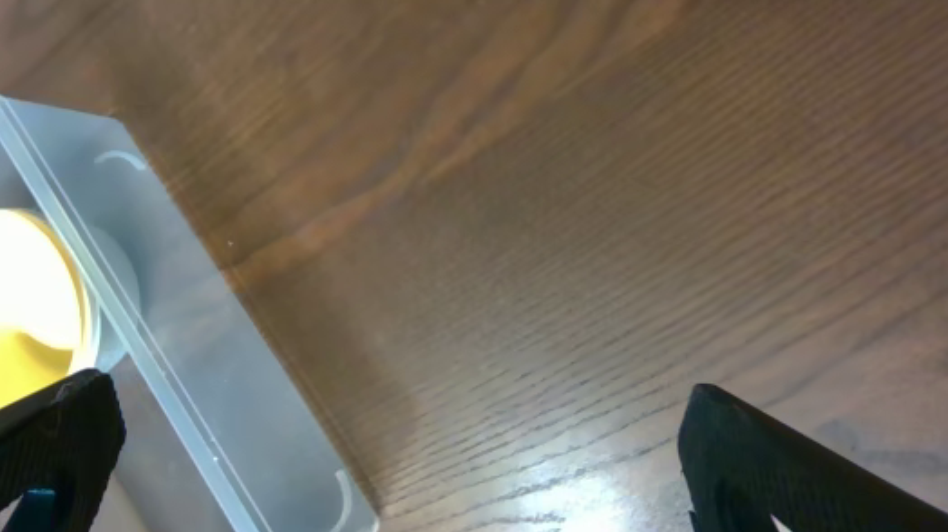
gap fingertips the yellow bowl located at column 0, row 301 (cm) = 33.4
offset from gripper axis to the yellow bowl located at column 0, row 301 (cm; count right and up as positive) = (-23.0, -11.7)
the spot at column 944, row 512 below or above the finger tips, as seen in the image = below
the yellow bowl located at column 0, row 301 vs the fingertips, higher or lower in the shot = higher
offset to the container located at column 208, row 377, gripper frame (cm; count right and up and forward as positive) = (-11.3, -16.8, 20.9)
